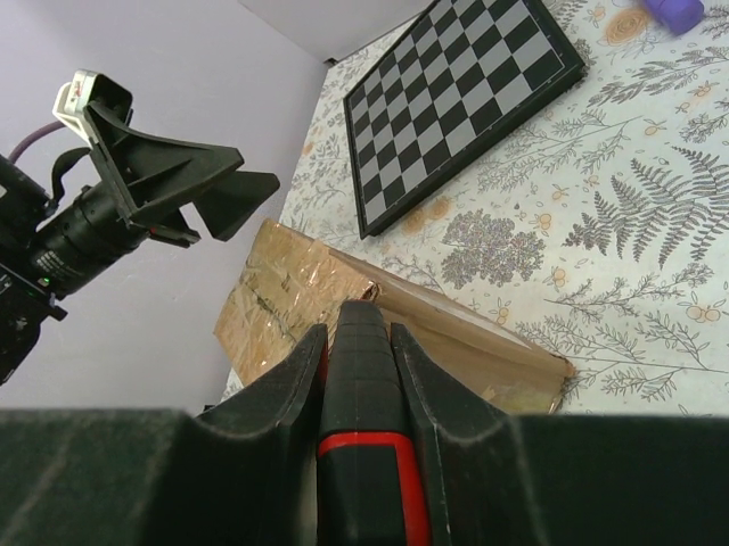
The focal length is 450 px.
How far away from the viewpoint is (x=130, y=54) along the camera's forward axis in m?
0.728

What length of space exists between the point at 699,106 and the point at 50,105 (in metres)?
0.809

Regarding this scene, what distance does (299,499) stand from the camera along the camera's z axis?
0.263ft

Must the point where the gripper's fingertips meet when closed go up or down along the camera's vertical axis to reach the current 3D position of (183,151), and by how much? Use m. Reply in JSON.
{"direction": "up", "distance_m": 0.109}

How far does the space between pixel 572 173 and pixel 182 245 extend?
1.156 feet

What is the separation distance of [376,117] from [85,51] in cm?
46.7

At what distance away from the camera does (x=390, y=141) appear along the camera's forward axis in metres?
0.616

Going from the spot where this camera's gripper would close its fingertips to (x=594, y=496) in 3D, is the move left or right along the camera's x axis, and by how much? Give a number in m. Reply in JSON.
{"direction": "right", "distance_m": 0.017}

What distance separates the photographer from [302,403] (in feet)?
0.276

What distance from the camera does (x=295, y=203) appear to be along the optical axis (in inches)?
32.59

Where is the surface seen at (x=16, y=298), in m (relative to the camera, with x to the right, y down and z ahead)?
(-0.265, 0.016, 0.336)

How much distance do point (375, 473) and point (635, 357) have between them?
0.318 metres

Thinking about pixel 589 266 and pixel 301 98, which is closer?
pixel 589 266

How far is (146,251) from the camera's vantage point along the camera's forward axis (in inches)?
29.54

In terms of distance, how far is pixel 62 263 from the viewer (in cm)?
35.5

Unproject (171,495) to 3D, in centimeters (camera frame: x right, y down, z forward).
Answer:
(-1.6, 1.8, 3.7)

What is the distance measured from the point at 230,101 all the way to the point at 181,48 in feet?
0.381

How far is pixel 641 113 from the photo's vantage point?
0.378 meters

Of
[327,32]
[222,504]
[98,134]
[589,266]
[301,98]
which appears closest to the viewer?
[222,504]

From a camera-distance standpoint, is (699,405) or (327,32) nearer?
(699,405)

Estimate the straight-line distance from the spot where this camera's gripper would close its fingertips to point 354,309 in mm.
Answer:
9

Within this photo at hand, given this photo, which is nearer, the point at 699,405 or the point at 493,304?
the point at 699,405

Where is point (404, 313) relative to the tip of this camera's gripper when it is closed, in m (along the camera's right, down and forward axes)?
(0.022, -0.001, 0.084)

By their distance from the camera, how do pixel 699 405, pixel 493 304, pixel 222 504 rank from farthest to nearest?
pixel 493 304 → pixel 699 405 → pixel 222 504

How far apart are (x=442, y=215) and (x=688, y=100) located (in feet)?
0.816

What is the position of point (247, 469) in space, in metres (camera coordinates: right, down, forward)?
(-0.013, 0.021, 0.048)

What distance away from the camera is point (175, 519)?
1.50 inches
